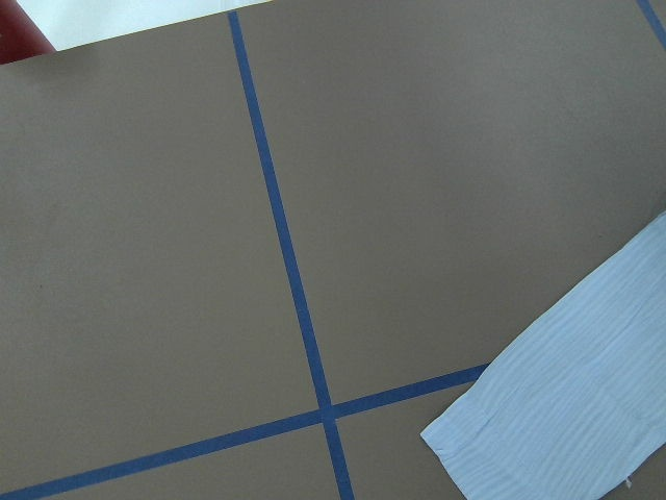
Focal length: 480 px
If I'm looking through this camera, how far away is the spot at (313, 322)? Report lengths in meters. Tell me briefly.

Along the camera's viewing axis, the spot at (313, 322) is 0.392 meters out.

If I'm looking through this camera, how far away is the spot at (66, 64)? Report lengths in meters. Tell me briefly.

Along the camera's viewing axis, the spot at (66, 64) is 0.476 meters out.

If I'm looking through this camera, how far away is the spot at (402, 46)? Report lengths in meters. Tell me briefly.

Along the camera's viewing axis, the spot at (402, 46) is 0.469 meters out.

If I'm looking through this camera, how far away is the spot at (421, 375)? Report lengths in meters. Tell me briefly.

Along the camera's viewing axis, the spot at (421, 375) is 0.377 meters out.

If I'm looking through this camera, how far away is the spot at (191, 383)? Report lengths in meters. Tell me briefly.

Along the camera's viewing axis, the spot at (191, 383) is 0.381 meters out.

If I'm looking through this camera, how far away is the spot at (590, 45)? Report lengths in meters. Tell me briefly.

Along the camera's viewing axis, the spot at (590, 45) is 0.463 meters out.

